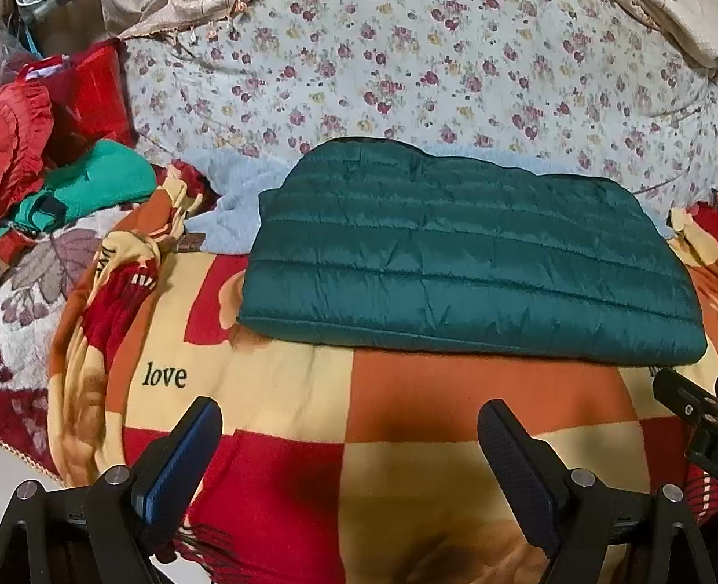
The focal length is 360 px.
[INFO] the surface at <274, 358> vs the surface at <297, 538> depth delta (centimetres): 8
[INFO] lens-to-surface at <498, 95> distance (centimetres): 52
[INFO] 3D dist the surface at <353, 463> to the surface at <124, 273> (centimetres): 33
[INFO] 3D dist the surface at <432, 571> to the surface at <274, 358> (centimetres): 21
